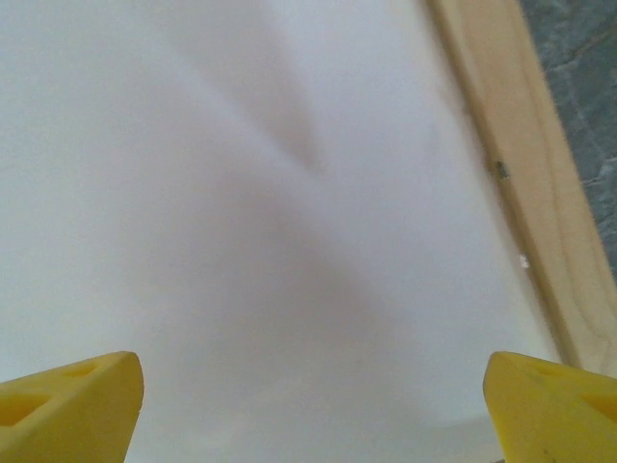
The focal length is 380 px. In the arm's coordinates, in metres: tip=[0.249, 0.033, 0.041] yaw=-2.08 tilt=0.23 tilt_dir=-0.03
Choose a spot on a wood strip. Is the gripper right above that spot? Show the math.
Wood strip: pixel (485, 34)
Where the gripper would land: (323, 316)
Gap right in the image ~ 0.042 m
Gap up in the image ~ 0.081 m
Image right, in the arm's axes = (cos(yaw), sin(yaw)) = (cos(-2.08), sin(-2.08)) = (-0.487, -0.873)
Image up, in the arm's axes = (-sin(yaw), cos(yaw)) = (0.873, -0.487)
Move = gap right * image right + gap up * image up = 0.042 * (-0.487, -0.873) + 0.081 * (0.873, -0.487) = (0.050, -0.076) m
Goal = tip + move = (0.249, 0.033) + (0.050, -0.076) = (0.299, -0.043) m
Length of the move = sqrt(0.050**2 + (-0.076)**2) = 0.091 m
Lined up (within 0.02 m)? 0.091 >= 0.02, so no
